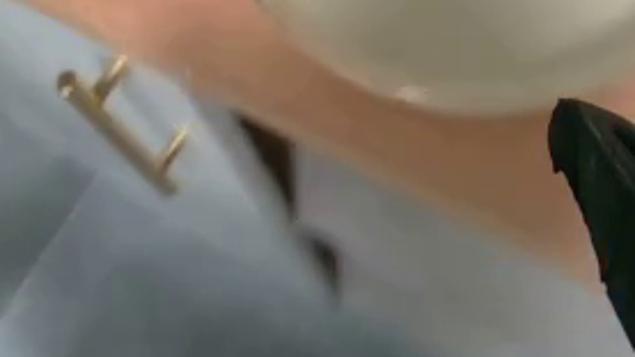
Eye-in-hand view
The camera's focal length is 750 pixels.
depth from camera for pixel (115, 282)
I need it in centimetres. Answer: 98.9 cm
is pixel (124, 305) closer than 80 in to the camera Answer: Yep
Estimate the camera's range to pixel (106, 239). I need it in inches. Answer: 39.5 in
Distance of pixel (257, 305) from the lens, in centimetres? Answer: 94.7 cm
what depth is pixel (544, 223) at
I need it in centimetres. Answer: 21.6 cm
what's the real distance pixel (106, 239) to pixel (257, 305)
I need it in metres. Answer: 0.233 m
